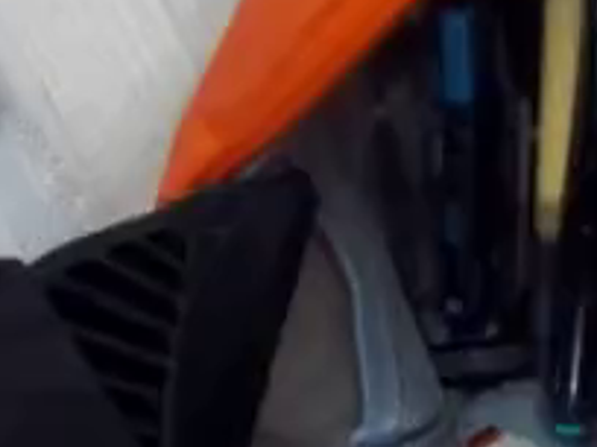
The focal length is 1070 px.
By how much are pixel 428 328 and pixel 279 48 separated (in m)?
0.083

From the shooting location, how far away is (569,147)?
227mm

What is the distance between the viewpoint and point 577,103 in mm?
223

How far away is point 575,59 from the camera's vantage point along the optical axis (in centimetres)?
22.0

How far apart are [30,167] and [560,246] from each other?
0.146m

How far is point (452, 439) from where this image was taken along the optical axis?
0.258 meters

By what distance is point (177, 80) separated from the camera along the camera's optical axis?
0.285m

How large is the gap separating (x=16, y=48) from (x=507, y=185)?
135 millimetres

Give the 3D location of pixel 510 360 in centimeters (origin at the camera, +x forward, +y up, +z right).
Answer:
(25.5, -3.3, 5.0)

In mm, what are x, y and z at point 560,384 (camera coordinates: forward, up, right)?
(242, -37, 59)

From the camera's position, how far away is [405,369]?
0.241 m

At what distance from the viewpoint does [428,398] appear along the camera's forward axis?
0.809 ft

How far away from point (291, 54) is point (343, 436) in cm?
8.5

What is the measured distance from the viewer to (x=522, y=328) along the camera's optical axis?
25.2cm

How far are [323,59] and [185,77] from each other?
0.283 ft

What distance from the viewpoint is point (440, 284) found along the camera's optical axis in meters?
0.255

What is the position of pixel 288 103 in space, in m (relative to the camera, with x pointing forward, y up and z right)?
(0.207, 0.023, -0.002)
